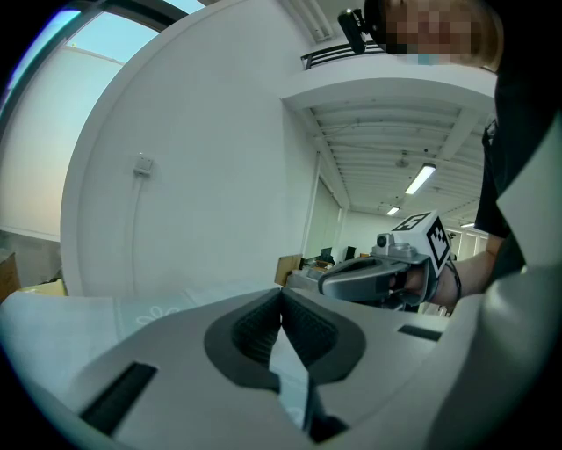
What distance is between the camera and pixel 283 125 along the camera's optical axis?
3.833ft

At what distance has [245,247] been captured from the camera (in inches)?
41.20

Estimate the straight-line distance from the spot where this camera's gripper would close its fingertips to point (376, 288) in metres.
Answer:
0.099

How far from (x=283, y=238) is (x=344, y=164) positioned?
2051 mm

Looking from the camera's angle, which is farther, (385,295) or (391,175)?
(391,175)

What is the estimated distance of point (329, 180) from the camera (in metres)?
2.780

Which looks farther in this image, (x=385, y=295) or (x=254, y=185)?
(x=254, y=185)

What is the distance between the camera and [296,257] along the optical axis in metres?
1.807

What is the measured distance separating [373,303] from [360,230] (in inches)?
191.50

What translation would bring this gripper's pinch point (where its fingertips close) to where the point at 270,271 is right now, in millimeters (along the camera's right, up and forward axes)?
(-124, -458, 1272)

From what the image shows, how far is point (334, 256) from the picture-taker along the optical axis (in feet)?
14.147

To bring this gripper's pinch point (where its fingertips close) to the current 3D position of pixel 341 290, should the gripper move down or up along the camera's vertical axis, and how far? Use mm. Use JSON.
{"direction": "down", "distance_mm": 21}

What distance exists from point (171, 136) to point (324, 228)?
3241 mm

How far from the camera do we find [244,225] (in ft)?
3.304

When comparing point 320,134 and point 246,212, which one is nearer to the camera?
point 246,212

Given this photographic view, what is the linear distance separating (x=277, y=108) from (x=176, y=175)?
3.655ft

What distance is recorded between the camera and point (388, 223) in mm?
3844

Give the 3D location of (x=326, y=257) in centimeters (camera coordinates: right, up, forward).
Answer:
(128.2, -96.8, 357.7)

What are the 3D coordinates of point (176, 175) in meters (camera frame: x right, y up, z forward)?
(-0.541, 0.251, 0.560)

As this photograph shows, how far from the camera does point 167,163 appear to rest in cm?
51.0

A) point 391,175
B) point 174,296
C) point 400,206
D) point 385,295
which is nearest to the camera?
point 385,295

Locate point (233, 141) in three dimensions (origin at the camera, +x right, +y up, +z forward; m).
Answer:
(-0.323, 0.562, 0.788)

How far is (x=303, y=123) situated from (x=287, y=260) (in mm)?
1743

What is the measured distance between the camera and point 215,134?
0.680 metres

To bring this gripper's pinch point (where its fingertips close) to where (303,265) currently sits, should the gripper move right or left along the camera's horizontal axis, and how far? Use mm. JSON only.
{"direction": "right", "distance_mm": 324}

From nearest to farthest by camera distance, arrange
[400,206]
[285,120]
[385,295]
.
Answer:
[385,295], [285,120], [400,206]

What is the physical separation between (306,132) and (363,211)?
3794 mm
